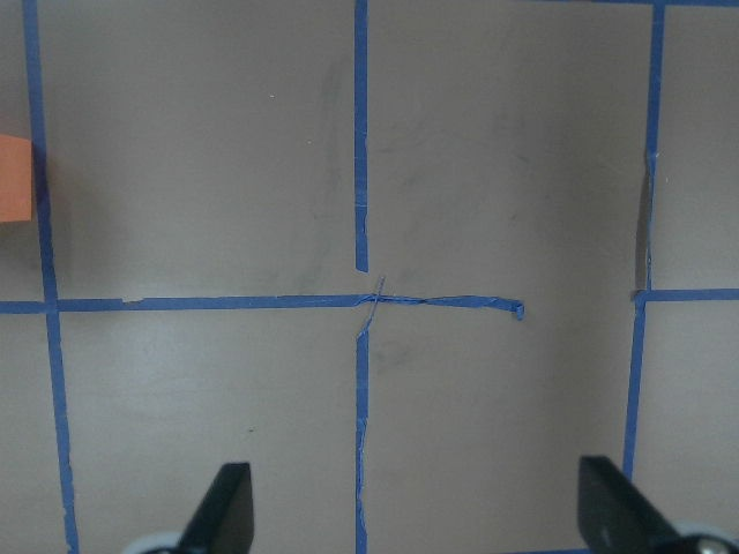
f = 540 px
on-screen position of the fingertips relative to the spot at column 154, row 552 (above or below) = above
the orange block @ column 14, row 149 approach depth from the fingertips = 23.3cm
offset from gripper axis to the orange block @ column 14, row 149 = 27.0cm left, 12.7cm up
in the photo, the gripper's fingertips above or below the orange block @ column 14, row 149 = below
